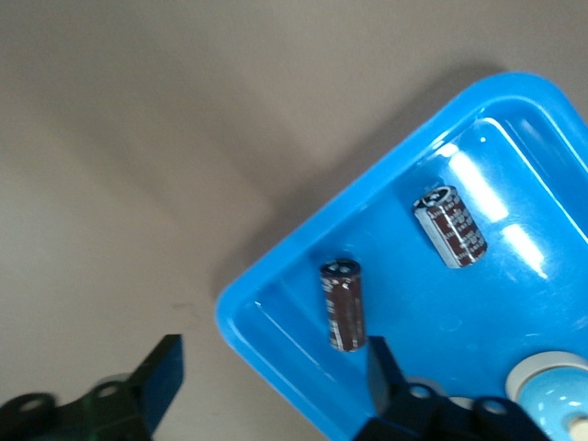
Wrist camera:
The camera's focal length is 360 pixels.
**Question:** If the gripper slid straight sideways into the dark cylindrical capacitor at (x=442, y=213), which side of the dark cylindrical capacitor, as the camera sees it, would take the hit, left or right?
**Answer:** Left

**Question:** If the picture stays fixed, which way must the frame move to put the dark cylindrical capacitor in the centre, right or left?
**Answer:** Right

